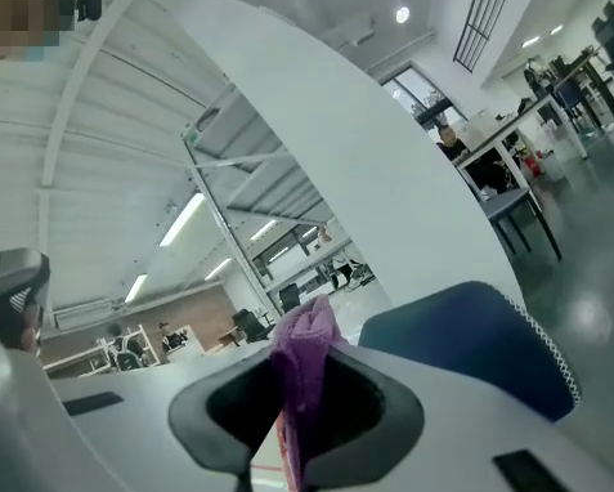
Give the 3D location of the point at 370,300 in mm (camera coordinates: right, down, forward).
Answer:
(377, 327, 1112)

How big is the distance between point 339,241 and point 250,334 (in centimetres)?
392.8

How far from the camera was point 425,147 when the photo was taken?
1.019ft

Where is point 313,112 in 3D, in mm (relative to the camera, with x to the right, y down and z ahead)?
(15, -291, 376)

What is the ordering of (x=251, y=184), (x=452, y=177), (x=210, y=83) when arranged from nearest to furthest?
(x=452, y=177) < (x=251, y=184) < (x=210, y=83)

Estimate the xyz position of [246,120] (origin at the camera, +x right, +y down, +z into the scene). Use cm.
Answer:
(-33.3, -69.7, 94.3)

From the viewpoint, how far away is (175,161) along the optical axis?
6.361 ft

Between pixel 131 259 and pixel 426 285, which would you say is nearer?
pixel 426 285

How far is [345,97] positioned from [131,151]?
2.23 meters

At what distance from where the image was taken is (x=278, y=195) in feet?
3.59

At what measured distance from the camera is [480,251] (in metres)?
0.29

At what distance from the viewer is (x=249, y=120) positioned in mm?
956

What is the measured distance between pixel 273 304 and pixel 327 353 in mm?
679

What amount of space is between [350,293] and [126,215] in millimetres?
2946

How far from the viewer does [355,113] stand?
34.6 centimetres

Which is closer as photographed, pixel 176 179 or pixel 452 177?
pixel 452 177

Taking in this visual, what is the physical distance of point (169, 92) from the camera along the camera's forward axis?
1213 millimetres

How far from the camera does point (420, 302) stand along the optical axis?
0.31 metres

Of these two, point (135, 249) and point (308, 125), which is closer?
point (308, 125)

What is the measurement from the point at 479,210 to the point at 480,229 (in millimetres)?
35

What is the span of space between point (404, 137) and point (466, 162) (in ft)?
6.35

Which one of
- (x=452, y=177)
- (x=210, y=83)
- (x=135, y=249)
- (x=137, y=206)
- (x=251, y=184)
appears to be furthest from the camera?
(x=135, y=249)

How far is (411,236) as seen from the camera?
0.34 metres
